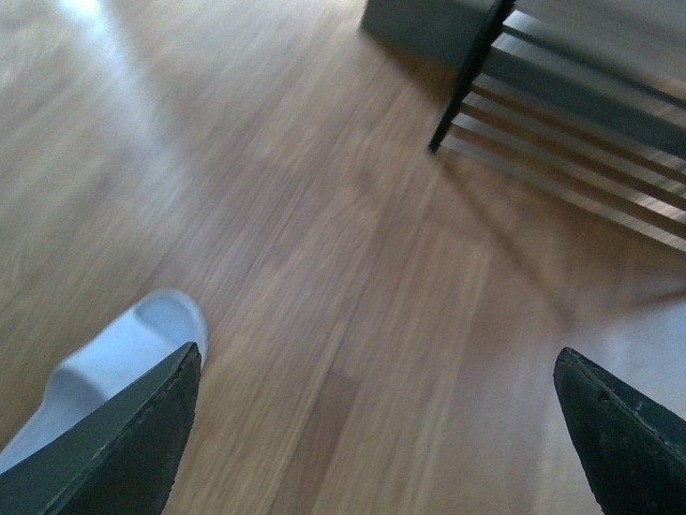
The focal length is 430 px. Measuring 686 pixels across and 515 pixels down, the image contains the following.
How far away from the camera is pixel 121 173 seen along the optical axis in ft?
1.90

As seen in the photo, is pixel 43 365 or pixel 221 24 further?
pixel 221 24

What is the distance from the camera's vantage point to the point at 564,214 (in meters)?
0.65

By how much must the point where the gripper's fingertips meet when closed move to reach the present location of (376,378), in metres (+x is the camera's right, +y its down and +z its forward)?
(0.030, 0.109, 0.387)

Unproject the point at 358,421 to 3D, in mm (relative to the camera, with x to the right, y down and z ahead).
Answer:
(16, 172, 461)

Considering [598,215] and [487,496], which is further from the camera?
[598,215]

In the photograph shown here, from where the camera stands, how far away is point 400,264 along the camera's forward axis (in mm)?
563

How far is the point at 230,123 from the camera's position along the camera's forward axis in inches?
25.42

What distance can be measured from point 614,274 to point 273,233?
1.587ft

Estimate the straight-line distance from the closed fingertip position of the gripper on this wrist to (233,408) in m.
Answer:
0.39

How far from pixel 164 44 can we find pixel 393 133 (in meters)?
0.42

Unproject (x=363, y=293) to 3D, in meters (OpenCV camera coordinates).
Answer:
(0.026, 0.039, 0.536)

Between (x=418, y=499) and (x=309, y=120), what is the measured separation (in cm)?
53.9

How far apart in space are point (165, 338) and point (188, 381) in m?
0.41

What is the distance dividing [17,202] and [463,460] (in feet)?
2.05

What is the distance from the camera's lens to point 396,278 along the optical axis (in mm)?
552

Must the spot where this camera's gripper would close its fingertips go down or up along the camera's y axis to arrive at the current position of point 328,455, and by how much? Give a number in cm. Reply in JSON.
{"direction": "down", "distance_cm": 17.6}

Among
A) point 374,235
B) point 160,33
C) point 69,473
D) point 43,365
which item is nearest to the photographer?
point 69,473

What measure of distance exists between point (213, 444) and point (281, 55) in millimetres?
633

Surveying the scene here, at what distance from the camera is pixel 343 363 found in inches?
19.27

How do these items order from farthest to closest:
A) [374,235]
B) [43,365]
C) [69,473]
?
[374,235]
[43,365]
[69,473]

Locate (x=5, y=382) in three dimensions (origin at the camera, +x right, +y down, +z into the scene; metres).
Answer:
(-0.341, 0.121, 0.427)

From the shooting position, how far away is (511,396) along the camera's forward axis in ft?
1.64

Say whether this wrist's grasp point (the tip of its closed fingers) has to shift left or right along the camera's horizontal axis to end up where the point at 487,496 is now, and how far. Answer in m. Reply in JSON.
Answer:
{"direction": "right", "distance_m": 0.143}

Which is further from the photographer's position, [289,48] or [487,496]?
[289,48]

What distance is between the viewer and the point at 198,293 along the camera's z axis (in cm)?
50.6

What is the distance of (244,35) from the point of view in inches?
29.80
